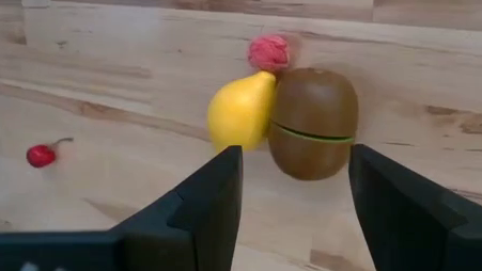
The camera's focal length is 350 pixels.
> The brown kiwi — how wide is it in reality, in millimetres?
49 mm
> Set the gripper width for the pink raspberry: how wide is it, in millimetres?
26 mm
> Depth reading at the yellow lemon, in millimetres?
212 mm
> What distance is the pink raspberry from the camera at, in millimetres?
212 mm
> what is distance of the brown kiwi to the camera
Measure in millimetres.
186 mm
